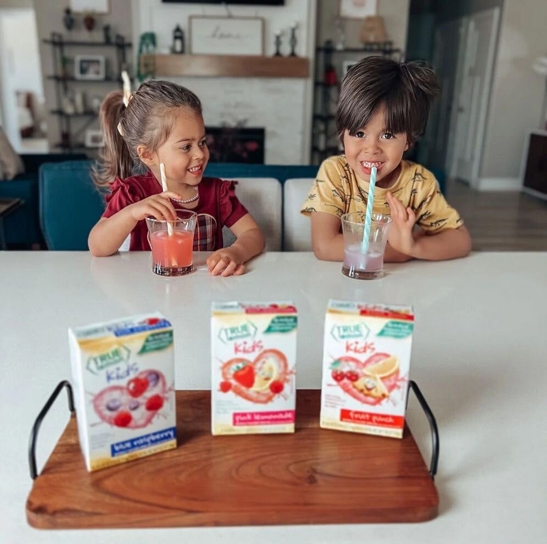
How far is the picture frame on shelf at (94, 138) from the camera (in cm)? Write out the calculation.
Endpoints: (93, 128), (93, 148)
True size: about 21.2 cm
Size in pixels = 148 - 128 = 20 px
Focal length: about 550 px
Distance = focal length * true size / size in pixels = 550 * 21.2 / 20 = 583.0 cm
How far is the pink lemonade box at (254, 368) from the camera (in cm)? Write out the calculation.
Endpoints: (254, 303), (254, 434)
True size: about 13.0 cm
Size in pixels = 434 - 303 = 131 px
Distance = focal length * true size / size in pixels = 550 * 13.0 / 131 = 54.6 cm
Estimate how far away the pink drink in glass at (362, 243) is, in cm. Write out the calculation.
Endpoints: (362, 213), (362, 279)
True size: about 13.2 cm
Size in pixels = 279 - 213 = 66 px
Distance = focal length * true size / size in pixels = 550 * 13.2 / 66 = 110.0 cm
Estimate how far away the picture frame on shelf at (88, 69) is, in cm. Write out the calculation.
Endpoints: (74, 68), (105, 68)
True size: about 32.2 cm
Size in pixels = 105 - 74 = 31 px
Distance = focal length * true size / size in pixels = 550 * 32.2 / 31 = 571.3 cm
